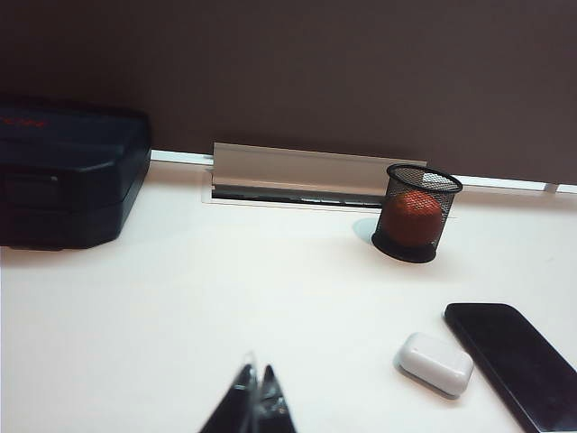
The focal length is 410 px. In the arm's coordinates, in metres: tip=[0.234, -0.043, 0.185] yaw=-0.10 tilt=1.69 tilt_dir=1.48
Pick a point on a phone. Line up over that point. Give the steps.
Phone: pixel (526, 370)
Going straight down, the gripper lands: below the image
Error right in the image ≈ 0.217 m
Error up in the image ≈ 0.195 m
Image right, in the arm's axes = (cos(yaw), sin(yaw)) = (cos(-0.10), sin(-0.10)) = (0.995, -0.100)
Image up, in the arm's axes = (-sin(yaw), cos(yaw)) = (0.100, 0.995)
Move = error right · image right + error up · image up = 0.217 · (0.995, -0.100) + 0.195 · (0.100, 0.995) = (0.235, 0.172) m
Goal = tip + move = (0.234, -0.043) + (0.235, 0.172) = (0.469, 0.129) m
Distance to move = √(0.235² + 0.172²) = 0.291 m
Lined up before moving (within 0.02 m)? 0.291 ≥ 0.02, so no
